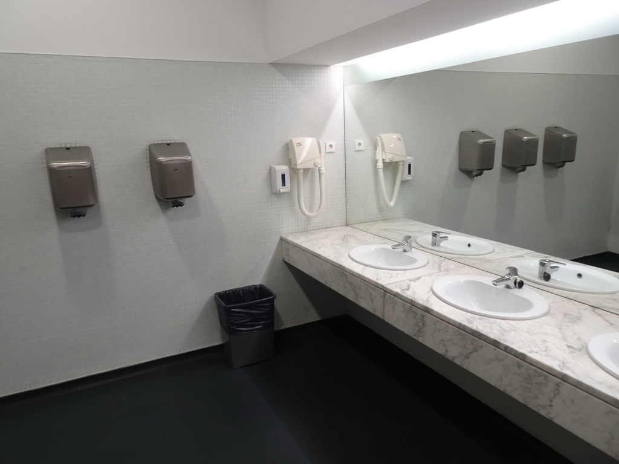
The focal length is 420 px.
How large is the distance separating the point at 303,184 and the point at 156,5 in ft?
4.78

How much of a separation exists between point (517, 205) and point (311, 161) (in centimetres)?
141

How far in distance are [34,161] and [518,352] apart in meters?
2.55

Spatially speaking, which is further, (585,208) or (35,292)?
(35,292)

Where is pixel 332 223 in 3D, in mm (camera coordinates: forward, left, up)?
(3332, -179, 69)

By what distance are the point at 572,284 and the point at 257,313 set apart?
5.87 feet

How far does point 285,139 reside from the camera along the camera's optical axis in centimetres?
302

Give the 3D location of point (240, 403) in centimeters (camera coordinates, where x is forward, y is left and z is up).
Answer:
(246, 40, -100)

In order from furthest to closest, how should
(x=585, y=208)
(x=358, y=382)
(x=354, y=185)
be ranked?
(x=354, y=185) → (x=358, y=382) → (x=585, y=208)

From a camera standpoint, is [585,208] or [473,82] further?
[473,82]

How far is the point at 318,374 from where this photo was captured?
2.73 metres

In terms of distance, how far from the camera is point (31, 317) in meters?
2.50

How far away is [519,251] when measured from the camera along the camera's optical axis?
2.10 meters

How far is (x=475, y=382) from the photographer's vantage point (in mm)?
2322

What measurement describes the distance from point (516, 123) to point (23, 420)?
121 inches

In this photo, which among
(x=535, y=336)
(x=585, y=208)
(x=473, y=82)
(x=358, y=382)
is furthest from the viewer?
(x=358, y=382)

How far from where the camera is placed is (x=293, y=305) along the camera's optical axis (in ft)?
10.8

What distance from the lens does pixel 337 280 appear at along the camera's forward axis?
2.49 m

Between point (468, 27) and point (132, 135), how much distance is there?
6.45 ft

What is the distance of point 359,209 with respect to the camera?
327 cm

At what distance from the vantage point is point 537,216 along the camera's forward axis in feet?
6.63

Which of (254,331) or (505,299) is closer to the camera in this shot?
(505,299)

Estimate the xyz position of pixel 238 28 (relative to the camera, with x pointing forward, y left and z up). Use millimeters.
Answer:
(2736, 460, 1321)
